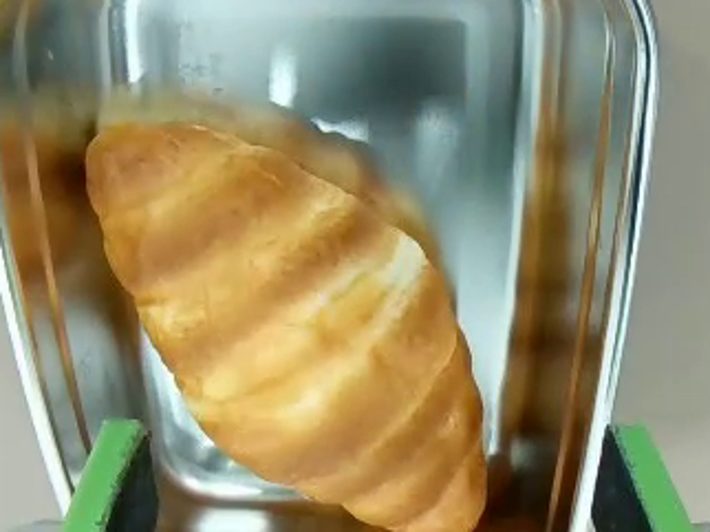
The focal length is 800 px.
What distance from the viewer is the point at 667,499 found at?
108mm

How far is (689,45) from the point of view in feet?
0.597

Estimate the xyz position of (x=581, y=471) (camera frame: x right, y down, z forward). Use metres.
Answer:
(0.052, 0.048, 0.178)

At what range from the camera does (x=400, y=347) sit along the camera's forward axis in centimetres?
18.4

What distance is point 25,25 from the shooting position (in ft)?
0.488

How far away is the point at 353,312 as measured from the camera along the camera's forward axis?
179 mm

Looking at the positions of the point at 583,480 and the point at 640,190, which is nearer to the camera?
the point at 640,190

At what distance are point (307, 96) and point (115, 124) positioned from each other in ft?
0.153

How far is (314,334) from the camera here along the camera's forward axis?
177mm

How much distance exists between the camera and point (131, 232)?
0.586 ft

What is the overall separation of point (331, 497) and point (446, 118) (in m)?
0.102

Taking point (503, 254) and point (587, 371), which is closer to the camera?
point (587, 371)

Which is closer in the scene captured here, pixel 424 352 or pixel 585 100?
pixel 585 100

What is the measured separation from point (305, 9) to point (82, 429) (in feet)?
0.381

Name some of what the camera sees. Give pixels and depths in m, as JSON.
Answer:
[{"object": "croissant", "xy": [292, 323], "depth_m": 0.177}, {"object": "steel container", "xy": [633, 78], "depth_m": 0.130}]

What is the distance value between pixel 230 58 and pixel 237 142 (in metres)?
0.021

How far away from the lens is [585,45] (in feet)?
0.525

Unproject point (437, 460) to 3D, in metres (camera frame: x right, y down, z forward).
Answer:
(0.021, 0.051, 0.205)
